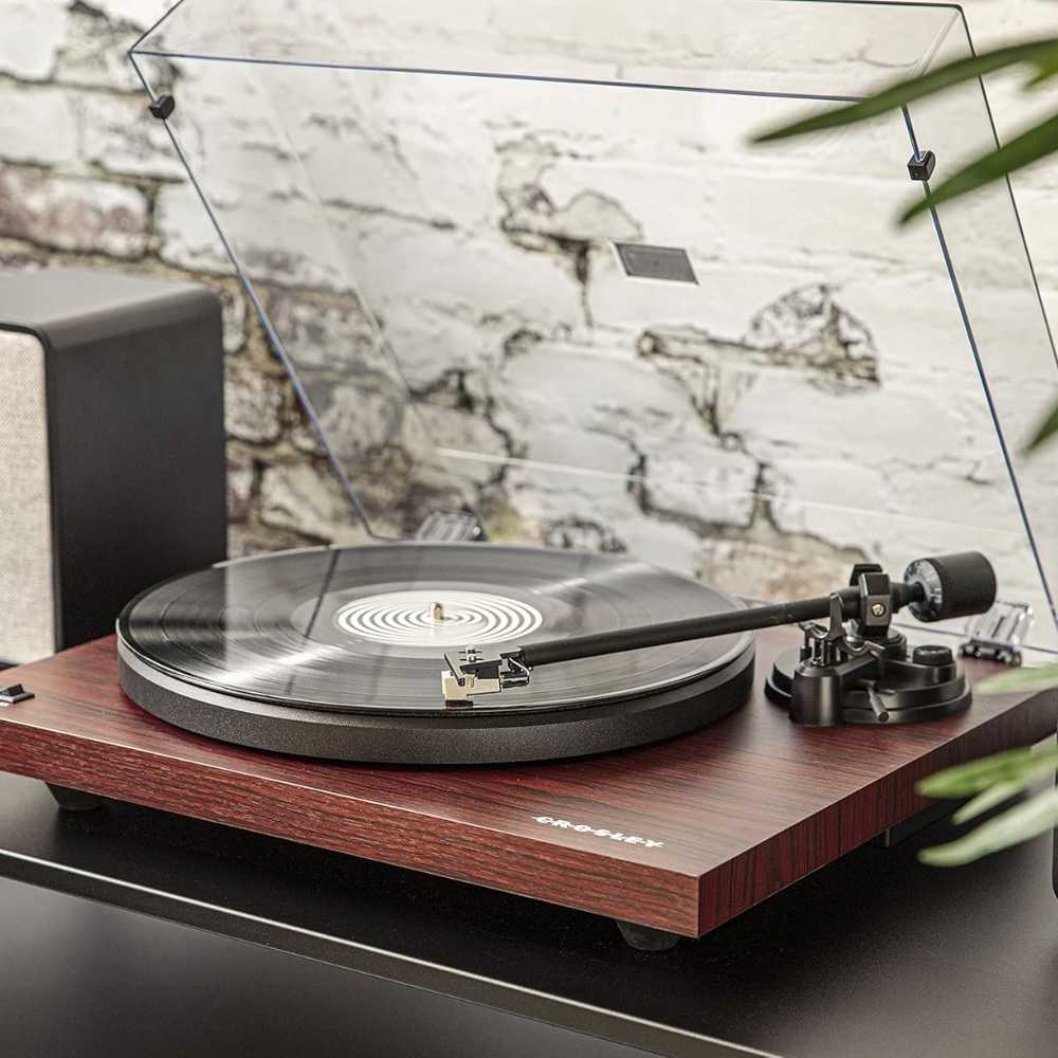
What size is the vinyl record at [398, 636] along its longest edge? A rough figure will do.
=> 0.3 metres or so.
